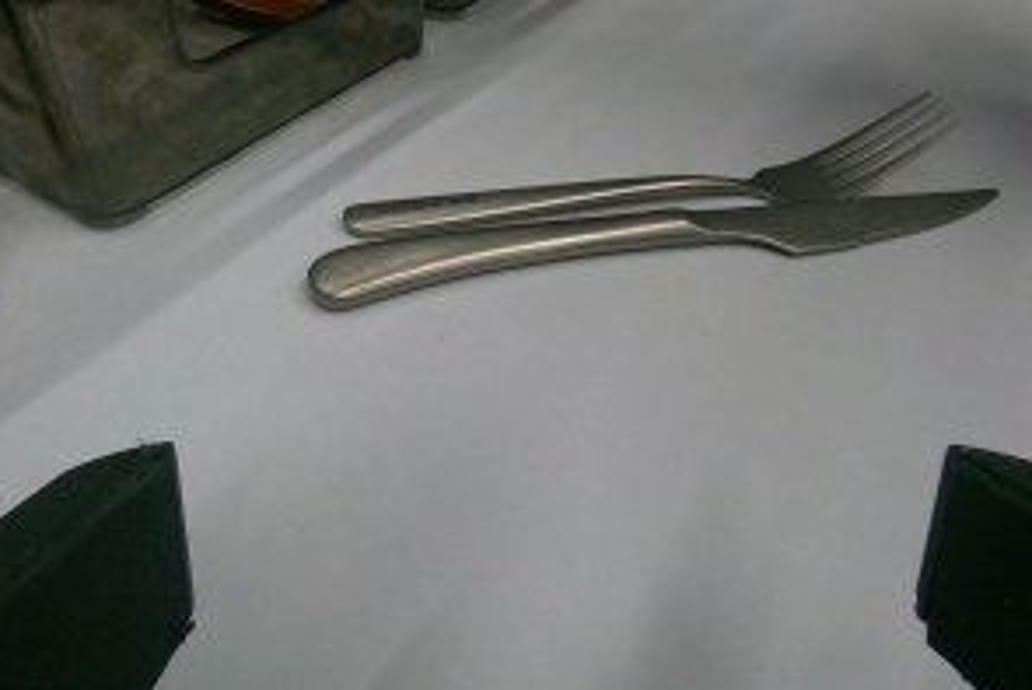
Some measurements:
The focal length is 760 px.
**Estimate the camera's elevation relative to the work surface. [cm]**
approx. 13.2 cm

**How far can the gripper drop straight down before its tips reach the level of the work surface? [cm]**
approx. 4.1 cm

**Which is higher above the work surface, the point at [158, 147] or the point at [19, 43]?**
the point at [19, 43]

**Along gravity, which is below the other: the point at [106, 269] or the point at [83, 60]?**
the point at [106, 269]

